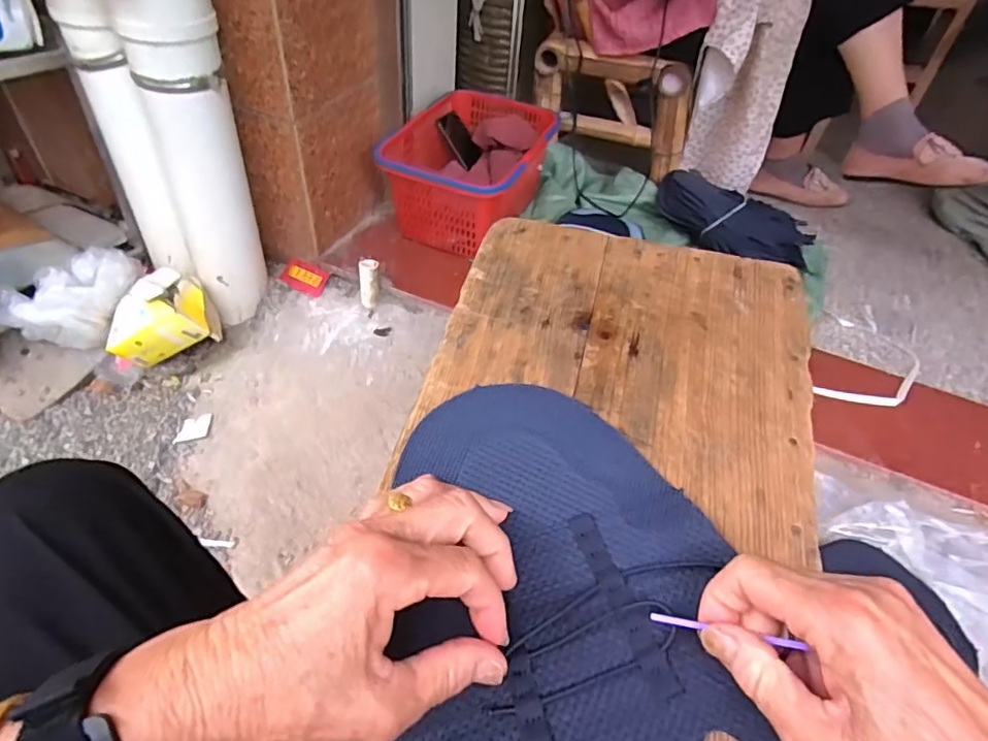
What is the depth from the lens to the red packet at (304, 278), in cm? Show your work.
Edge pixels: (284, 268), (325, 285)
Real span across the line of sight ≈ 8.1 cm
Span in the image = √((325 − 284)² + (285 − 268)²) = 44 px
Focal length ≈ 580 px
Distance from the camera = focal length × real span / span in the image = 580 × 8.1 / 44 = 106.8 cm
